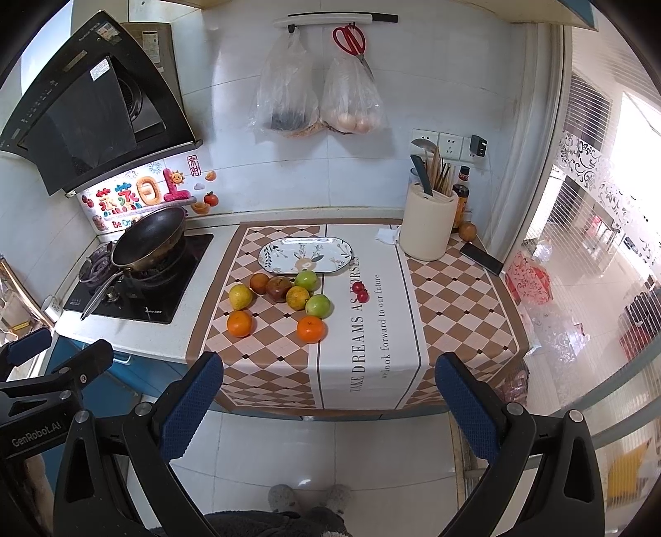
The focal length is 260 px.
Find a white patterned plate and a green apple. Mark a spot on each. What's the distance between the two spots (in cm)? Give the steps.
White patterned plate: at (320, 254), depth ≈ 76.3 cm
Green apple: at (317, 306), depth ≈ 58.3 cm
Difference across the image ≈ 13.7 cm
Depth difference = 76.3 − 58.3 = 18.0 cm
Distance = √(difference across the image² + depth difference²) = √(13.7² + 18.0²) = 22.6 cm
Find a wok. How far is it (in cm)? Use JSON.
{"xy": [148, 241], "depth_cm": 75.8}
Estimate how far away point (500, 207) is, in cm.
70.7
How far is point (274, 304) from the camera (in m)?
0.648
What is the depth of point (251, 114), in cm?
53.3
